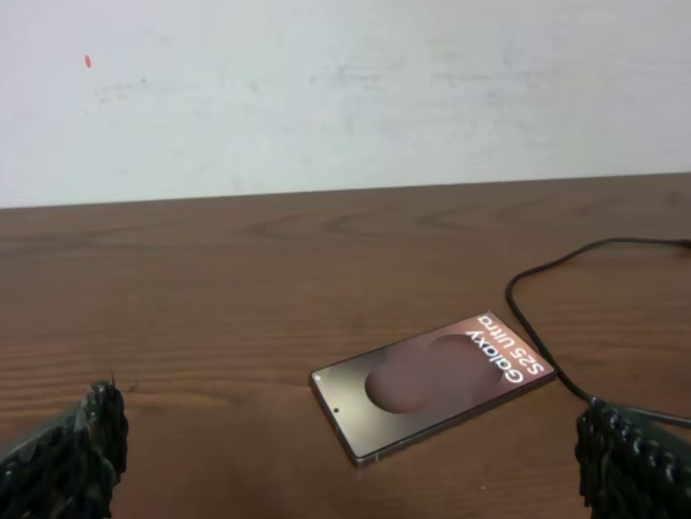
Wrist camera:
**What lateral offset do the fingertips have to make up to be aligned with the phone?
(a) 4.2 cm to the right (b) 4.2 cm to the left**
a

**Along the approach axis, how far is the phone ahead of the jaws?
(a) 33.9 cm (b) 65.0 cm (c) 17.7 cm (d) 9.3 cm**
c

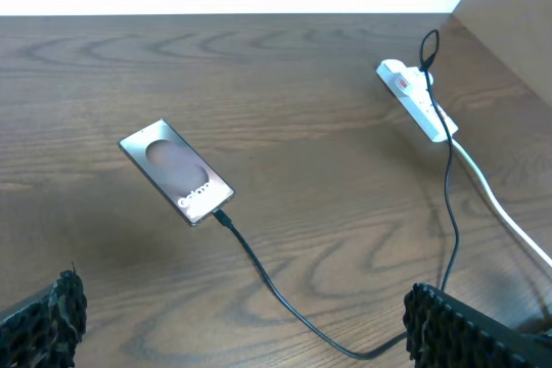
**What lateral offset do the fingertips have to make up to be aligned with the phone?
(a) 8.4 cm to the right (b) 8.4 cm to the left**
b

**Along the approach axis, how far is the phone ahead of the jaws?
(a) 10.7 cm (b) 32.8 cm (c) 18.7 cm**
b

